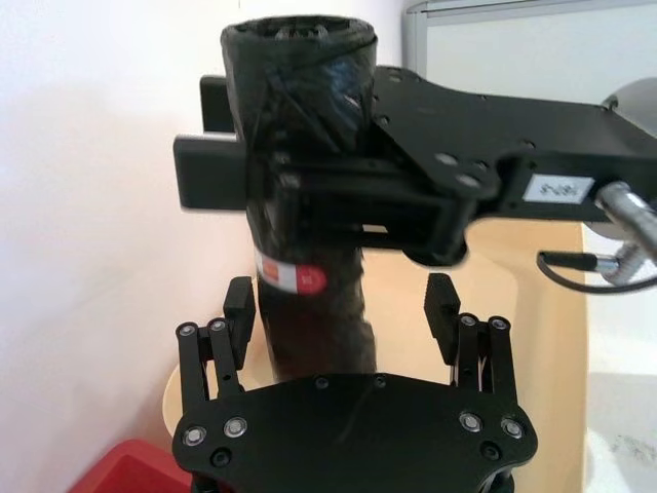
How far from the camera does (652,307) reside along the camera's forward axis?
1.366ft

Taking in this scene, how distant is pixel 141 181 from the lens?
23.7 centimetres

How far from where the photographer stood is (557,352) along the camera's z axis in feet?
1.069

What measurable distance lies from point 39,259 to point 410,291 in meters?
0.351

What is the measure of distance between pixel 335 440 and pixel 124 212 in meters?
0.190

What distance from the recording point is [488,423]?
0.335 ft

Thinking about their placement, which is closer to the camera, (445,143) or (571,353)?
(445,143)

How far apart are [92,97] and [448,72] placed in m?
0.773

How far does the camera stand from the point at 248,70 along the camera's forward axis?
3.55 inches

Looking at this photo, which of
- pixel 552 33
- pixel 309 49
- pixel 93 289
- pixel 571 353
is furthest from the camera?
pixel 552 33

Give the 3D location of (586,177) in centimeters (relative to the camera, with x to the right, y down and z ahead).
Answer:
(7.4, -2.0, 11.4)

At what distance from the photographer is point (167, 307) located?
0.283 m

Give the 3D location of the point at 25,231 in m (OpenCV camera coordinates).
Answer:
(-0.139, -0.007, 0.184)

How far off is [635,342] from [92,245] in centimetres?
46.0

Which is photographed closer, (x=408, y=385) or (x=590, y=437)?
(x=408, y=385)

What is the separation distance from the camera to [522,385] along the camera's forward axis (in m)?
0.324

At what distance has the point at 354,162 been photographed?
0.099m

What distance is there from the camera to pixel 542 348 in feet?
1.144

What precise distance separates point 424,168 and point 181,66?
21.4 centimetres

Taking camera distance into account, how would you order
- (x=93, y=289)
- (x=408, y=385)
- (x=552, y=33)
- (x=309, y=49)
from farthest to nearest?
(x=552, y=33)
(x=93, y=289)
(x=408, y=385)
(x=309, y=49)

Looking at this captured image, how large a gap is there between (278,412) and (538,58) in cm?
88.0

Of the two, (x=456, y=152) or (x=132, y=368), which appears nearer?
(x=456, y=152)

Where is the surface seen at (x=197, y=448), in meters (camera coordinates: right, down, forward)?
(-0.032, 0.049, 0.098)
